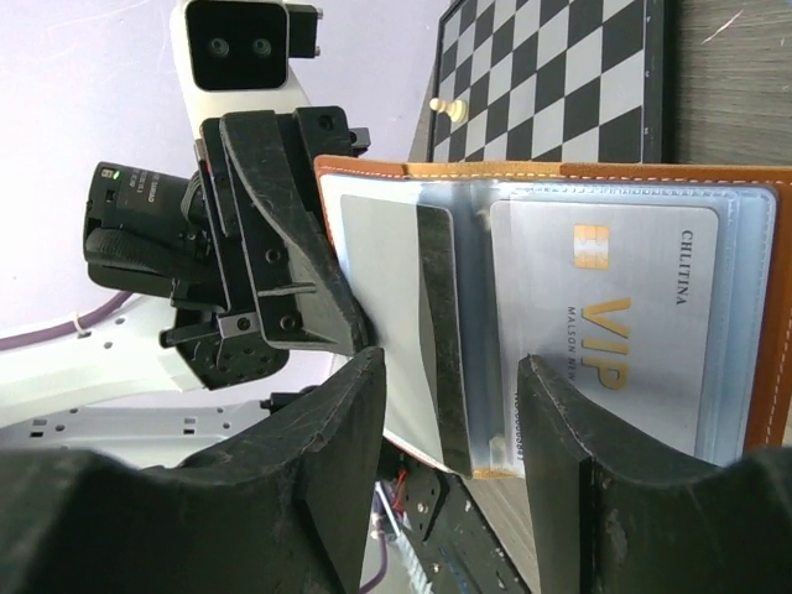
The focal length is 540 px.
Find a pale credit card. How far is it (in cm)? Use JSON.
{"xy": [603, 265], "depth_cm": 12.6}
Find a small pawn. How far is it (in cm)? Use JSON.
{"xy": [453, 110], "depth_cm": 51.4}
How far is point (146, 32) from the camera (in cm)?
59.2
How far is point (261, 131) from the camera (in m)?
0.222
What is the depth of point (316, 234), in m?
0.202
